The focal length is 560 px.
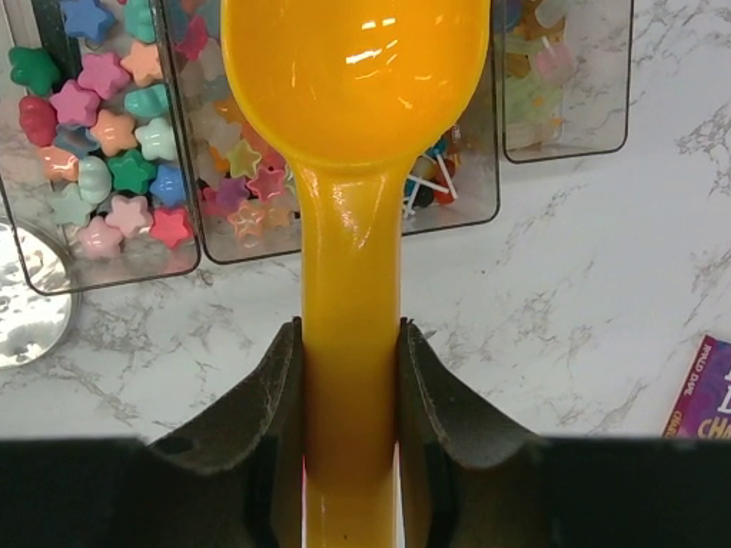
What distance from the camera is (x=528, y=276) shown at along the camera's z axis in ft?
1.283

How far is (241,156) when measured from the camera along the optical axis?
30.2 cm

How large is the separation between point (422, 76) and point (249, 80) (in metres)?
0.038

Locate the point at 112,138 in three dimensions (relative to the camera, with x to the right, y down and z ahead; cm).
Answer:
(-13.0, -7.0, 28.4)

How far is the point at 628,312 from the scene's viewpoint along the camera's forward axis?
423 mm

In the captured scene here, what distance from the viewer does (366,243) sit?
0.123 m

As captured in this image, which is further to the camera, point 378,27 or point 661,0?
point 661,0

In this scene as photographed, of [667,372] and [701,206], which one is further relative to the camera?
[667,372]

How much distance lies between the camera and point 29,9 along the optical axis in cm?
27.2

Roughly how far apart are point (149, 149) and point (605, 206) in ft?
0.988

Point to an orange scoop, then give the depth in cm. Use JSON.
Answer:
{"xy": [354, 45], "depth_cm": 11.9}

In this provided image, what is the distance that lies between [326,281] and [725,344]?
0.434 meters

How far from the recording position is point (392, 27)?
0.385 ft

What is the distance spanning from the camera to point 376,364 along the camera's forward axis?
0.126 metres

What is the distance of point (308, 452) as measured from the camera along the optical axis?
127 mm

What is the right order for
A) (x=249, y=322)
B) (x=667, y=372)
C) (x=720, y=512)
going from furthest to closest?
(x=667, y=372), (x=249, y=322), (x=720, y=512)

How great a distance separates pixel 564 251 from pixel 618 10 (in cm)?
15.9

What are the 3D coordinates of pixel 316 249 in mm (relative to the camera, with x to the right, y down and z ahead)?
(-11, -5, 124)
